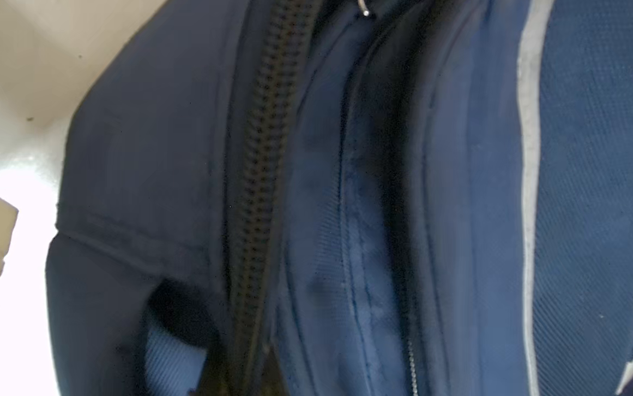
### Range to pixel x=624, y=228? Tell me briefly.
The distance between the lens and pixel x=624, y=228 is 7.4 inches.

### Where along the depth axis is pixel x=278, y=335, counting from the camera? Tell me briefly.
The z-distance from the camera to pixel x=278, y=335 is 5.1 inches.

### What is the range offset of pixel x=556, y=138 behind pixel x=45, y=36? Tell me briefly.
Along the optical axis, pixel x=556, y=138 is offset behind pixel x=45, y=36 by 2.6 inches.

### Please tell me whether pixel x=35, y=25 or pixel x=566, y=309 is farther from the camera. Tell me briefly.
Between pixel x=566, y=309 and pixel x=35, y=25, the one that lies farther from the camera is pixel x=566, y=309.

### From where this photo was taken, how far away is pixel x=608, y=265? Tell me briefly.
Pixel x=608, y=265 appears at a camera distance of 7.7 inches.

